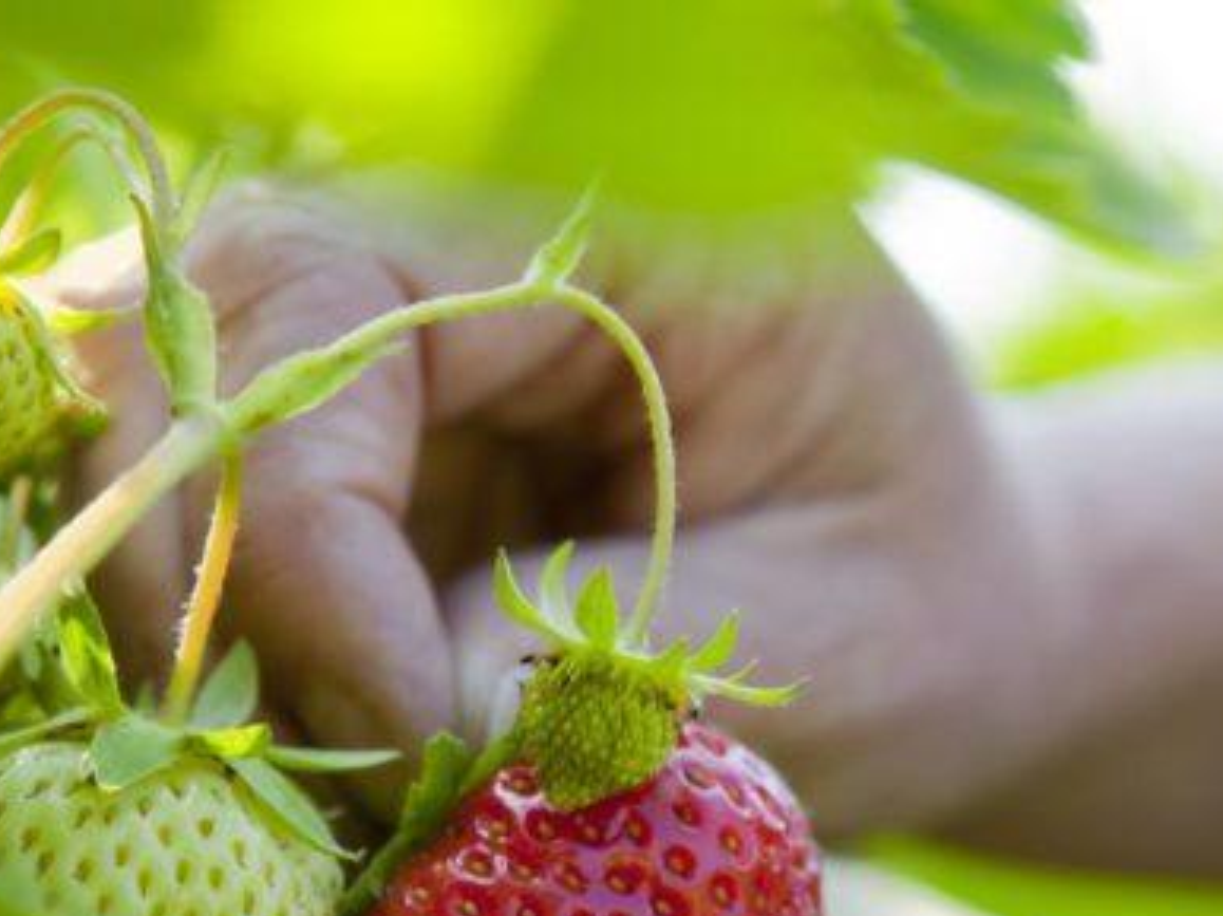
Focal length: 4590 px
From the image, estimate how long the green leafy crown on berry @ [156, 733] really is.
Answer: Around 0.025 meters
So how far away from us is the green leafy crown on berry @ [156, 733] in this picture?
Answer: Around 0.293 meters
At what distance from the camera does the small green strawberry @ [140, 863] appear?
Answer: Around 0.291 meters
